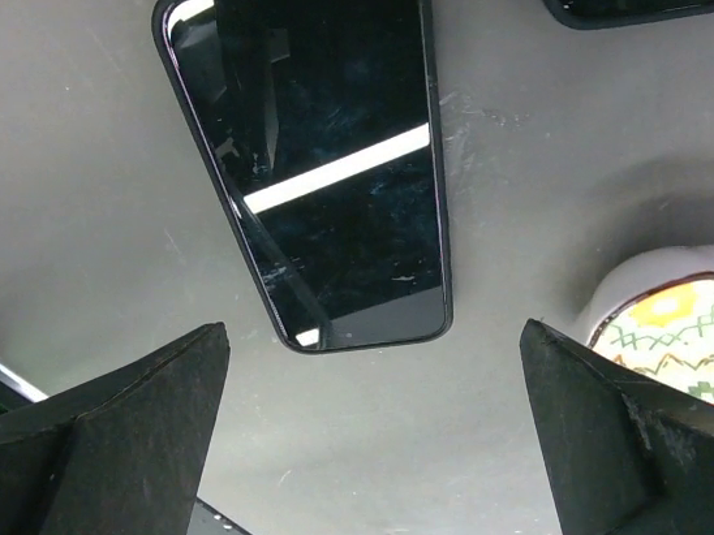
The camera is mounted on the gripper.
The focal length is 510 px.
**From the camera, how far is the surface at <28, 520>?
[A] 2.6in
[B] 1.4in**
A

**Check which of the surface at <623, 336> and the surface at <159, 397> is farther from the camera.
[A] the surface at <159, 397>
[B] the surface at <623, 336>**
B

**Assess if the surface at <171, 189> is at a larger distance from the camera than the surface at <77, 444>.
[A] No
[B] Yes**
B

